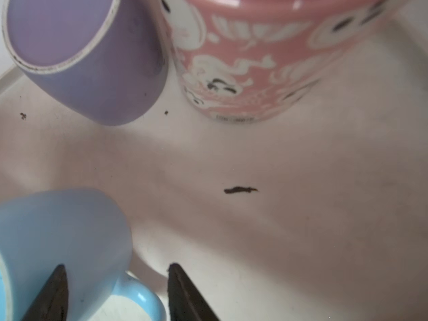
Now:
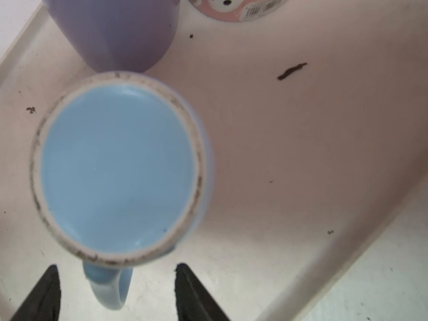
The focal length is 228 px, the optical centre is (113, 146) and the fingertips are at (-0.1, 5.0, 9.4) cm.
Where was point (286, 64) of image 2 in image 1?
[238, 182]
